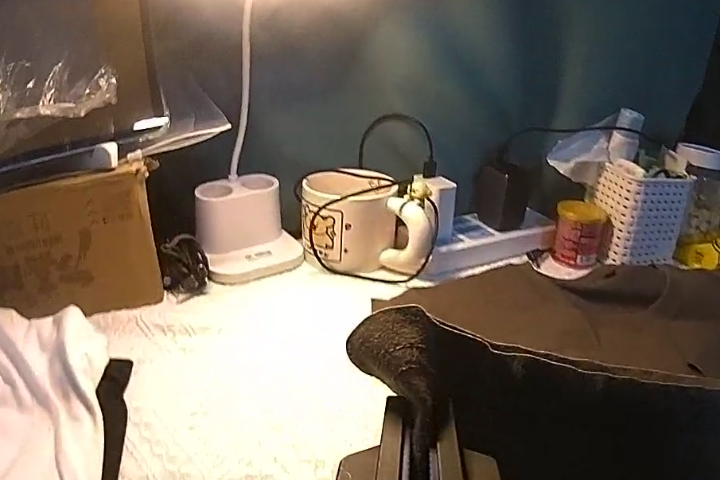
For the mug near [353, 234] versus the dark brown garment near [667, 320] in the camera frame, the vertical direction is up.
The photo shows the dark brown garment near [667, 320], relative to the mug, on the right.
